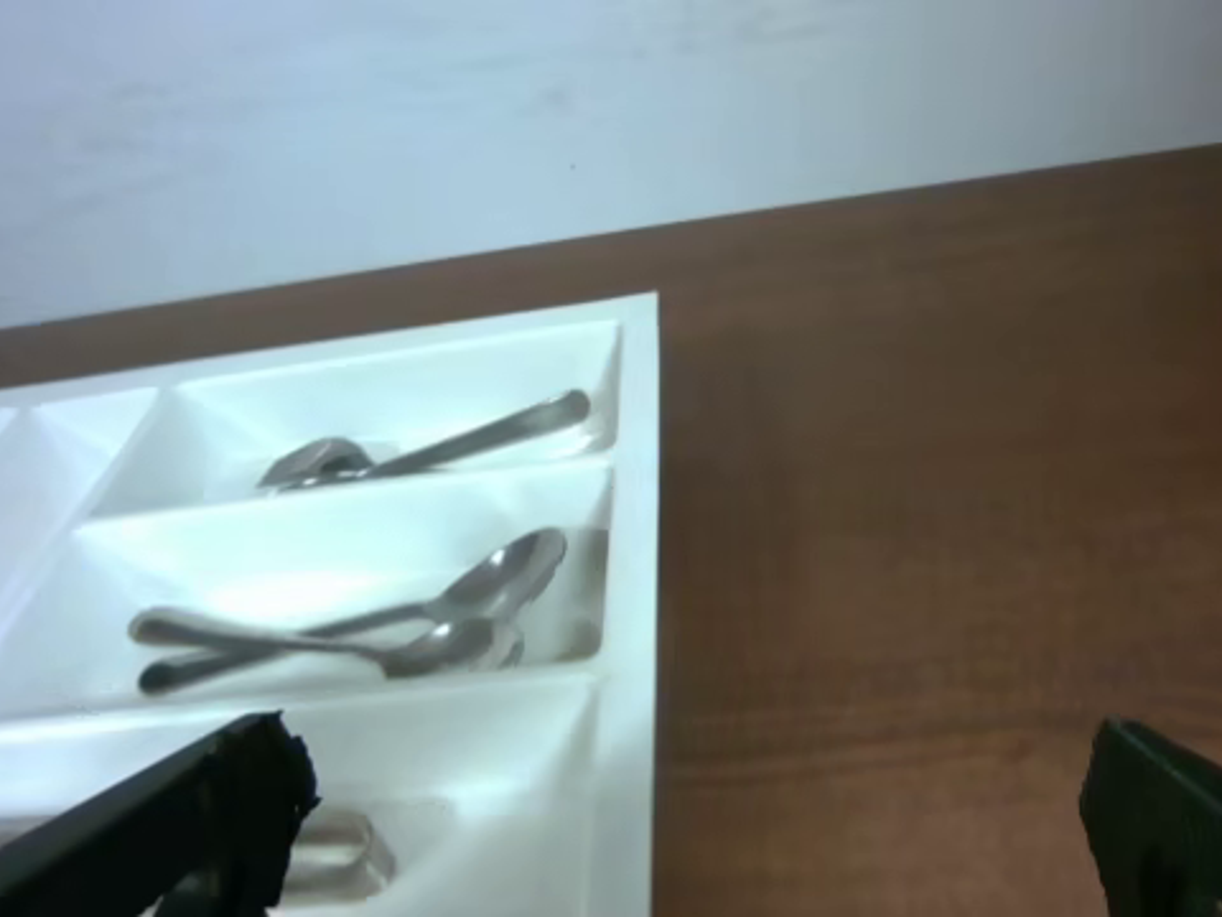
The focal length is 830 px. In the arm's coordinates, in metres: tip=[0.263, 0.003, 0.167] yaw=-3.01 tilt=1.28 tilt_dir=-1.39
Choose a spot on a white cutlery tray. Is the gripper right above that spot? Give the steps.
White cutlery tray: pixel (520, 739)
Going straight down, the gripper lands: below the picture
Offset right in the picture ≈ -0.080 m
Offset up in the picture ≈ 0.095 m
Picture right, in the arm's axes = (cos(yaw), sin(yaw)) = (cos(-3.01), sin(-3.01)) = (-0.991, -0.131)
Picture up, in the arm's axes = (-sin(yaw), cos(yaw)) = (0.131, -0.991)
Move = offset right · picture right + offset up · picture up = -0.080 · (-0.991, -0.131) + 0.095 · (0.131, -0.991) = (0.092, -0.084) m
New position = tip + move = (0.263, 0.003) + (0.092, -0.084) = (0.355, -0.081) m
Distance to move = √(0.092² + (-0.084)²) = 0.125 m
Lined up (within 0.02 m)? 0.125 ≥ 0.02, so no
